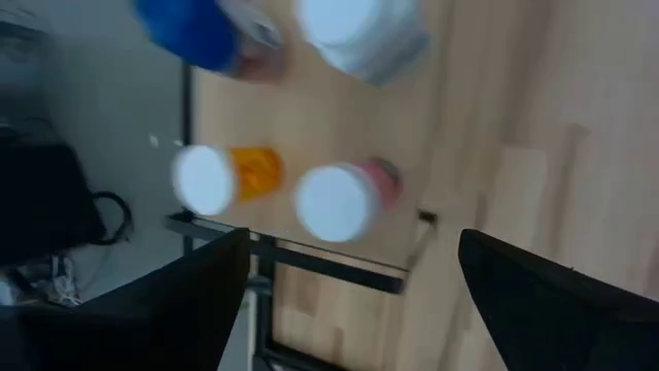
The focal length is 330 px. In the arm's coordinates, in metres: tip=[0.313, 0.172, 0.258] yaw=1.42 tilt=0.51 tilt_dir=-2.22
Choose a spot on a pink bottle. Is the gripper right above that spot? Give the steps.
Pink bottle: at (340, 201)
Spot straight below the gripper: (456, 181)
Gap right in the image ~ -0.030 m
Gap up in the image ~ 0.007 m, ignoring height (the point only appears below the landing spot because of the viewpoint)
Image right, in the arm's axes = (cos(yaw), sin(yaw)) = (cos(1.42), sin(1.42)) = (0.150, 0.989)
Image up, in the arm's axes = (-sin(yaw), cos(yaw)) = (-0.989, 0.150)
Move = gap right * image right + gap up * image up = -0.030 * (0.150, 0.989) + 0.007 * (-0.989, 0.150) = (-0.011, -0.029) m
Goal = tip + move = (0.313, 0.172) + (-0.011, -0.029) = (0.302, 0.143) m
Distance to move = sqrt((-0.011)**2 + (-0.029)**2) = 0.031 m
Lined up (within 0.02 m)? 0.031 >= 0.02, so no
